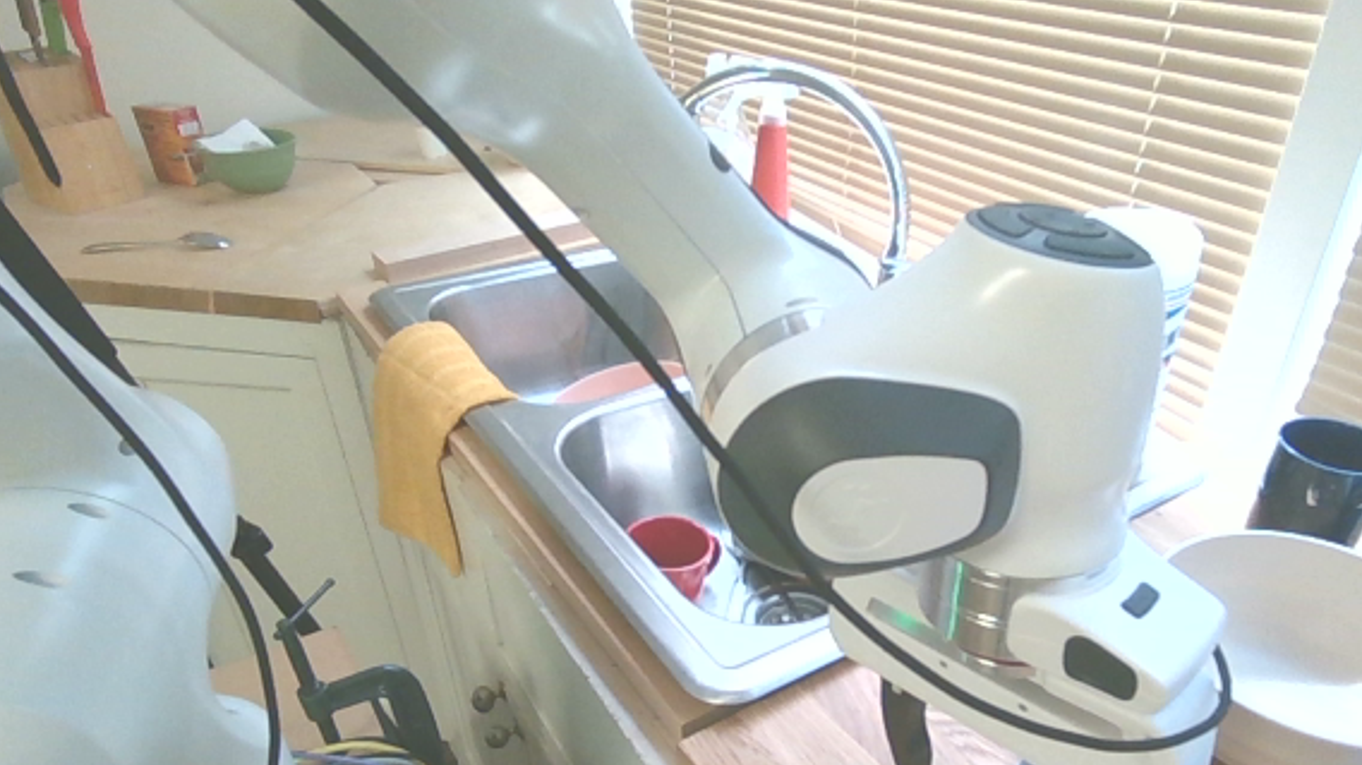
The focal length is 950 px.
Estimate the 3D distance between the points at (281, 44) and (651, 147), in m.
0.15
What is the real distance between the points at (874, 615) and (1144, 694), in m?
0.15
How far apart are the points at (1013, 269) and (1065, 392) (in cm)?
4.7
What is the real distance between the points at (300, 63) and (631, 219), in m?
0.15
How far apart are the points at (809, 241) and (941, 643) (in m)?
0.20
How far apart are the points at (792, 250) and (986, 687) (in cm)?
22.1
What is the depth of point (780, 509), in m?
0.33
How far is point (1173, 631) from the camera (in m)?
0.38
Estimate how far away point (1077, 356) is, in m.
0.33
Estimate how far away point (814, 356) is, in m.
0.33
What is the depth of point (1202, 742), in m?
0.39
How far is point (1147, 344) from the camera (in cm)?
33.4
